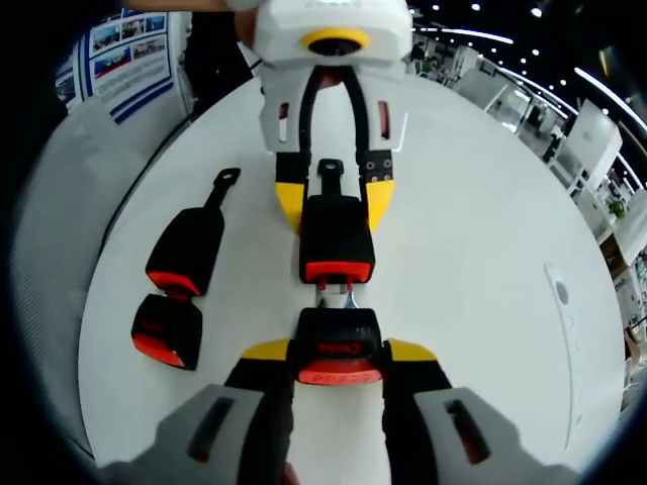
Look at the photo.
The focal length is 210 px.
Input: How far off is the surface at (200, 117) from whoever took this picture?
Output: 34.7 cm.
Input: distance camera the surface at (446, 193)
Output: 23.7 cm.
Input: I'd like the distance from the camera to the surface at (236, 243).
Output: 17.2 cm.
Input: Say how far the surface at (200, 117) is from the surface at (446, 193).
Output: 50.1 cm.
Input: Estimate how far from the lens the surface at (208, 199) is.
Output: 19.2 cm.
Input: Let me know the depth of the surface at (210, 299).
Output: 14.2 cm.
